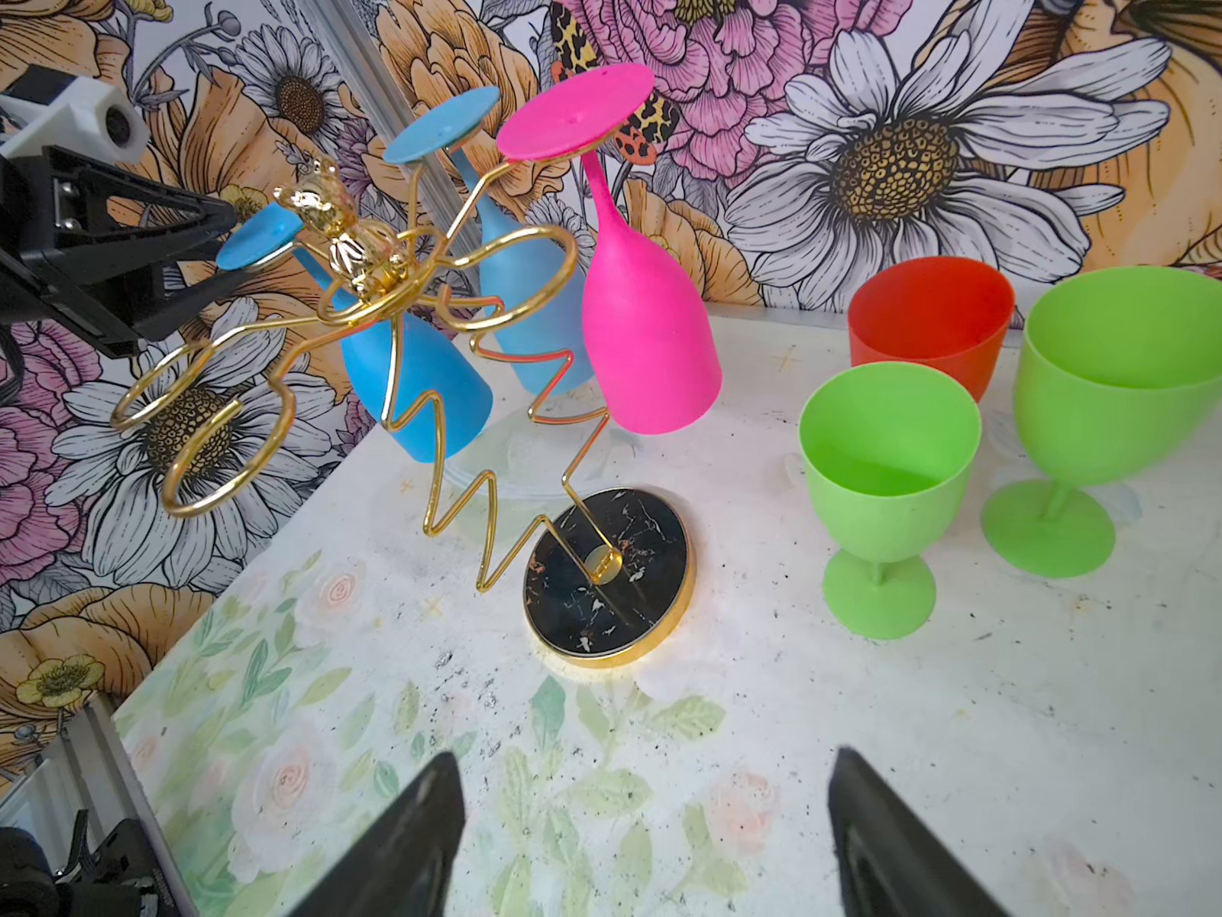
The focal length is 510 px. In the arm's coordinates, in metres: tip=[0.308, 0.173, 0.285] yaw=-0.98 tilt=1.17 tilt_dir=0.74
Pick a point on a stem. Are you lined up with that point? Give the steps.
Stem: pixel (1052, 507)
Spot straight below the gripper: (792, 878)
Gap right in the picture ≈ 0.210 m
Gap up in the picture ≈ 0.186 m
Picture right, in the arm's axes = (cos(yaw), sin(yaw)) = (cos(-0.98), sin(-0.98)) = (0.557, -0.830)
Picture up, in the arm's axes = (-sin(yaw), cos(yaw)) = (0.830, 0.557)
Move = gap right * picture right + gap up * picture up = 0.210 * (0.557, -0.830) + 0.186 * (0.830, 0.557) = (0.271, -0.071) m
Target = tip + move = (0.308, 0.173) + (0.271, -0.071) = (0.579, 0.102) m
Length of the move = sqrt(0.271^2 + (-0.071)^2) = 0.280 m
Lined up (within 0.02 m)? 0.280 >= 0.02, so no
